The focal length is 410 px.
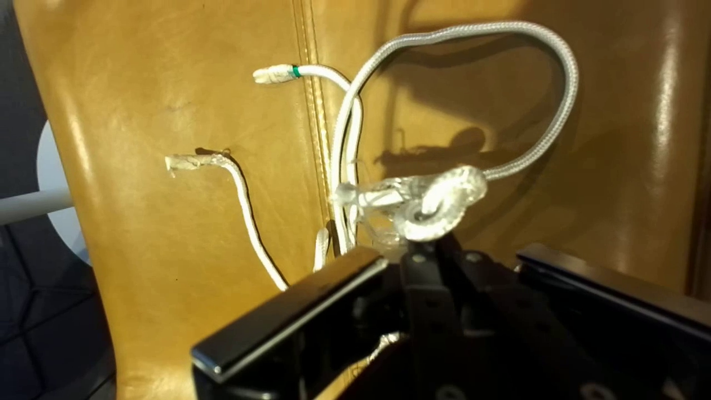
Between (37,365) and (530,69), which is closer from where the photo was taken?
(530,69)

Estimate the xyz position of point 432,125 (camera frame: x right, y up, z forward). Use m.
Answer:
(0.048, 0.047, 0.252)

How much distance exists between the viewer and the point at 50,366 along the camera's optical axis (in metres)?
1.420

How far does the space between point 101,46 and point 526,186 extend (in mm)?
315

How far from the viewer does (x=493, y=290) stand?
104mm

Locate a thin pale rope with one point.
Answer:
(511,28)

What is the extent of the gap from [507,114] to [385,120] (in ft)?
0.239

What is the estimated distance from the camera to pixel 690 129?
0.212m

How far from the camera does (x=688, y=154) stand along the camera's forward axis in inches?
8.43

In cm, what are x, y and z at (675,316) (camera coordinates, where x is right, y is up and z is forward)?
(7.4, -2.7, 9.5)

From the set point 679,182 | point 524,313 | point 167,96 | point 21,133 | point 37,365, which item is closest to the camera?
point 524,313

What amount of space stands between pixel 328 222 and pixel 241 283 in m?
0.090

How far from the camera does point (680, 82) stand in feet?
0.686

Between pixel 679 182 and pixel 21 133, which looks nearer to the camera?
pixel 679 182

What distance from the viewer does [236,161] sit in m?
0.298

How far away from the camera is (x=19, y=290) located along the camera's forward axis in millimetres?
1409

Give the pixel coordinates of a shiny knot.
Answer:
(452, 191)

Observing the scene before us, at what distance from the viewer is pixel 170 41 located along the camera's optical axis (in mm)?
292

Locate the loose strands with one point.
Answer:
[311,70]

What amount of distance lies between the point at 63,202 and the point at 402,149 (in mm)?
1111

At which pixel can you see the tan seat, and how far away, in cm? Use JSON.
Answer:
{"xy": [194, 233], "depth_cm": 31.9}
